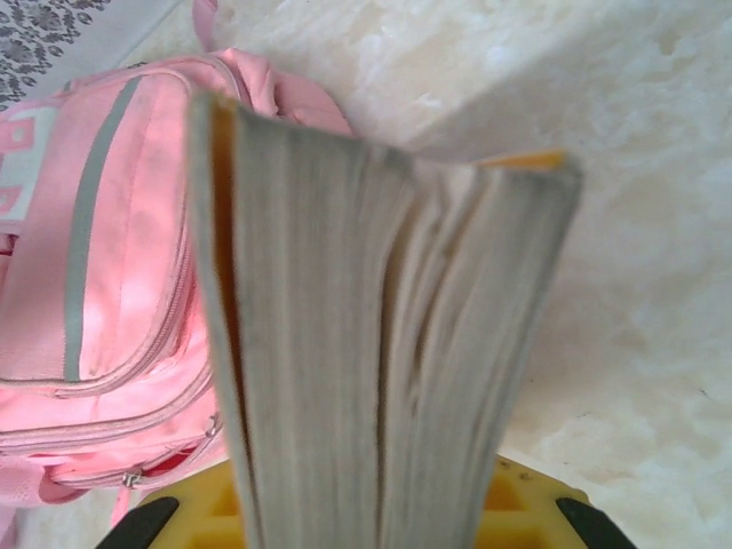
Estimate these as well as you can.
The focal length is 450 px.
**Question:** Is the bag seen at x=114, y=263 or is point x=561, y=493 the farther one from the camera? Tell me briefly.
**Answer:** The bag seen at x=114, y=263 is further.

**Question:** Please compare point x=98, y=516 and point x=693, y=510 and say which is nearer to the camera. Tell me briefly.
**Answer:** Point x=693, y=510.

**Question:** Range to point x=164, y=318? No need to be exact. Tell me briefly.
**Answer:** The depth is 24 cm.

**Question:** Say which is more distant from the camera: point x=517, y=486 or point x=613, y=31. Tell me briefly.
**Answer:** Point x=613, y=31 is the farther one.

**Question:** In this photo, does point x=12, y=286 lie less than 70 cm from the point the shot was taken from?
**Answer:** yes

